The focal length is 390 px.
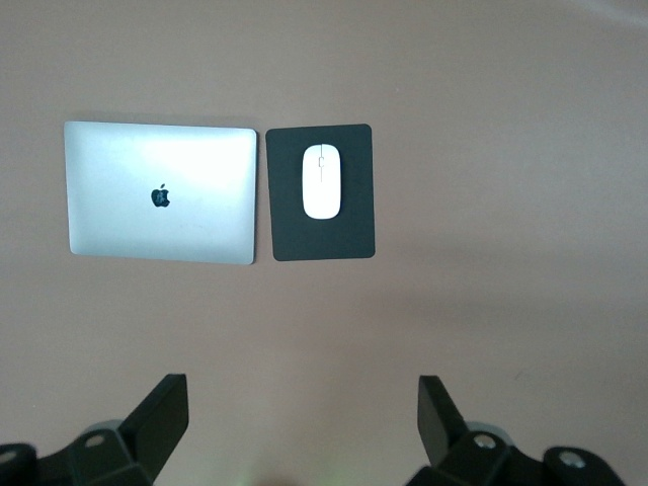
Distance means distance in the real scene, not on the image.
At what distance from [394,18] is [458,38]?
0.099 meters

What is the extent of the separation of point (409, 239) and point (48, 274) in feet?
1.971

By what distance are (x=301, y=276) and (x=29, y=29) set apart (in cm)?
55.9

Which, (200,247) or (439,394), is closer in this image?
(439,394)

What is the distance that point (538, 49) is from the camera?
22.75 inches

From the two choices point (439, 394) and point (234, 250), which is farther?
point (234, 250)

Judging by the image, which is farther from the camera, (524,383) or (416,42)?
(524,383)

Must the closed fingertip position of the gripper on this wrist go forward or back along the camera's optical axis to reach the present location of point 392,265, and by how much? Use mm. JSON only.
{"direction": "forward", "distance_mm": 468}

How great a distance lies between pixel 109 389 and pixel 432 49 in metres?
0.769

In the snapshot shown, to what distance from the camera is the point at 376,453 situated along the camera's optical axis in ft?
2.236

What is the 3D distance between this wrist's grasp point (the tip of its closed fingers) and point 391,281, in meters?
0.486

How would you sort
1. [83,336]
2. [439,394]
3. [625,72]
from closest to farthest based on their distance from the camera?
[439,394] → [625,72] → [83,336]

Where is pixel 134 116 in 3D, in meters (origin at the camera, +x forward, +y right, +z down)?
(0.608, -0.301, -0.204)

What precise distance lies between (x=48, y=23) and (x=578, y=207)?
86.2 cm

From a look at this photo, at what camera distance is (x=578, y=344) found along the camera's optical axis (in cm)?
64.3

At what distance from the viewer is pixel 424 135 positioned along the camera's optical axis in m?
0.601

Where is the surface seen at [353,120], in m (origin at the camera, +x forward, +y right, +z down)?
(0.601, 0.041, -0.194)

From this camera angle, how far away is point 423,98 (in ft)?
1.945

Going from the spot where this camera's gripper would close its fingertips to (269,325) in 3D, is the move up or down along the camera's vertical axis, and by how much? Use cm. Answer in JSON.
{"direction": "down", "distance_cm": 6.8}

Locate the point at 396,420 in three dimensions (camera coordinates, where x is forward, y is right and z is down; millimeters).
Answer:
(672, 119, 298)

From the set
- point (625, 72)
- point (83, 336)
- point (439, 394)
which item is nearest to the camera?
point (439, 394)

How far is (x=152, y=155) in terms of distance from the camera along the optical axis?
0.609 meters

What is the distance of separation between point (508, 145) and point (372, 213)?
233 millimetres

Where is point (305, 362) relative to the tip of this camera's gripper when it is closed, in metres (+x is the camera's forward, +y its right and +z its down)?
(0.497, -0.027, 0.132)

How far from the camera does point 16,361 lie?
0.675 meters

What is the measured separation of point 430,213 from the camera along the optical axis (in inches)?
24.33

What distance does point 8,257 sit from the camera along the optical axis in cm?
64.7
